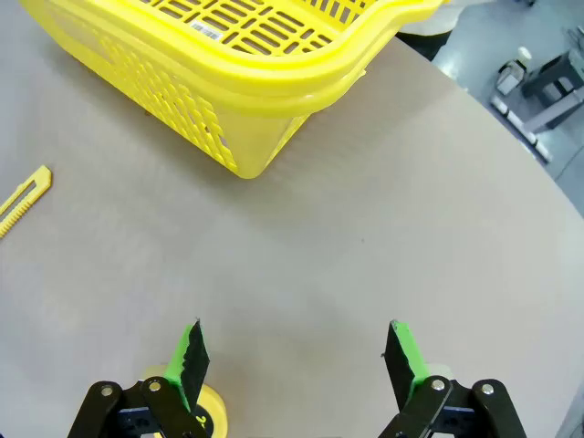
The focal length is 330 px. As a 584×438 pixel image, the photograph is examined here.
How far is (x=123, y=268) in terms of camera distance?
237 mm

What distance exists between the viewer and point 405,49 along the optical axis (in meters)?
0.31

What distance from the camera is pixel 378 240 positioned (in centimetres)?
26.8

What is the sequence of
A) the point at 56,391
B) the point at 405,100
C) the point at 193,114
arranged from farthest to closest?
the point at 405,100, the point at 56,391, the point at 193,114

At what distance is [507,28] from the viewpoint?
172.0 centimetres

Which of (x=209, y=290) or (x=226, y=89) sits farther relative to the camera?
(x=209, y=290)

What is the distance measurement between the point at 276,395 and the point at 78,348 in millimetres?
165

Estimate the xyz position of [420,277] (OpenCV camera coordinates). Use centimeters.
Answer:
(11.0, 4.3, 26.7)

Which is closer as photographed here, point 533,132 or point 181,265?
point 181,265

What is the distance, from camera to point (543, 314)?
28.0 cm

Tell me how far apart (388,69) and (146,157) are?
0.25 m

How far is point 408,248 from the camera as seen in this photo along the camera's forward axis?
0.888ft

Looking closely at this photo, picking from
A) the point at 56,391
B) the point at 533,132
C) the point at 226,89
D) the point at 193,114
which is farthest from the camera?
the point at 533,132

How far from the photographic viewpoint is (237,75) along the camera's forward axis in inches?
2.75

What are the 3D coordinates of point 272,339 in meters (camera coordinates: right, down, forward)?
(-0.015, 0.086, 0.242)

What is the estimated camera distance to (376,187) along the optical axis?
0.908ft

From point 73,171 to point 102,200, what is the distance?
0.04m

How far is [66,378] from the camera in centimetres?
21.1

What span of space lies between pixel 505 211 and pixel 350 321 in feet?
0.66

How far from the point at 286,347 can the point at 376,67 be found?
27.6 centimetres

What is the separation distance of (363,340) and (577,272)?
0.30 meters

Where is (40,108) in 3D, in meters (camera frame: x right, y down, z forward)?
(-0.255, -0.121, 0.251)

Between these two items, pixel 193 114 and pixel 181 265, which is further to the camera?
pixel 181 265
